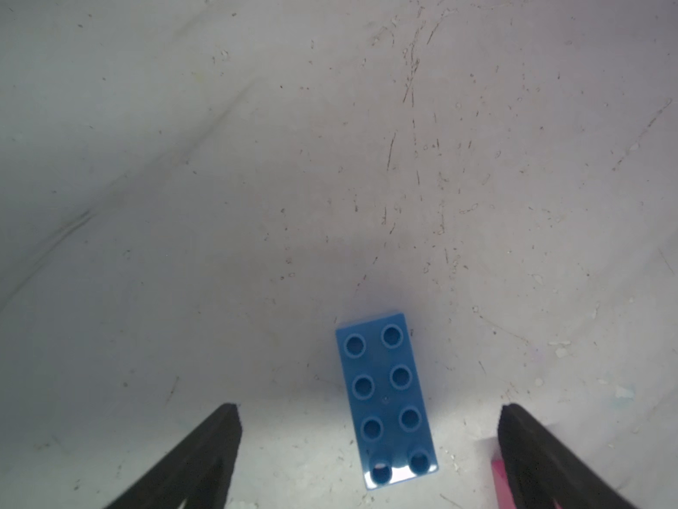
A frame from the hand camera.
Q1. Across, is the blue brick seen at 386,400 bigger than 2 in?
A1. no

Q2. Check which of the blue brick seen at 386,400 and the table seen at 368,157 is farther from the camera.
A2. the table

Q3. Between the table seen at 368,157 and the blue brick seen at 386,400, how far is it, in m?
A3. 0.110 m

